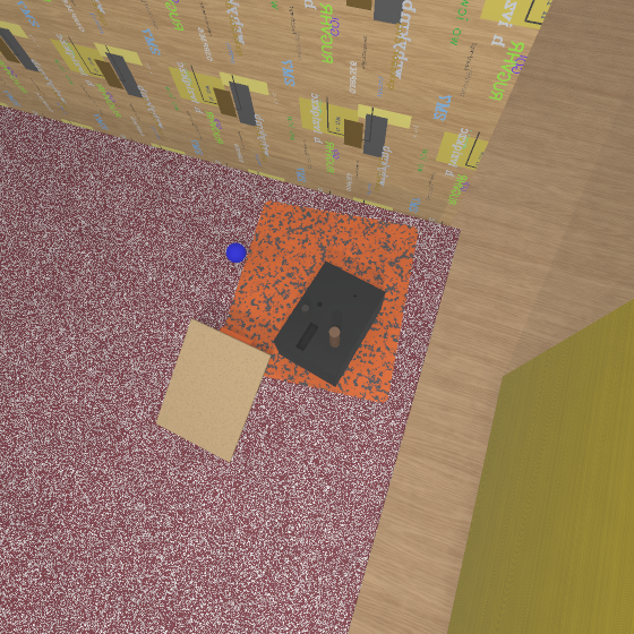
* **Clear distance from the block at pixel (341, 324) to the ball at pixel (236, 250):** 15 centimetres
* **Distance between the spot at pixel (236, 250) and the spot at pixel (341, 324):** 24 centimetres
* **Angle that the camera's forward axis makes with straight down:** 20°
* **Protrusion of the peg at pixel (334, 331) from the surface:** 5 centimetres
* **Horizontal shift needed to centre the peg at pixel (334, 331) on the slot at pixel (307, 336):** 4 centimetres
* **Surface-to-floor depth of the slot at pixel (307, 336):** 2 centimetres
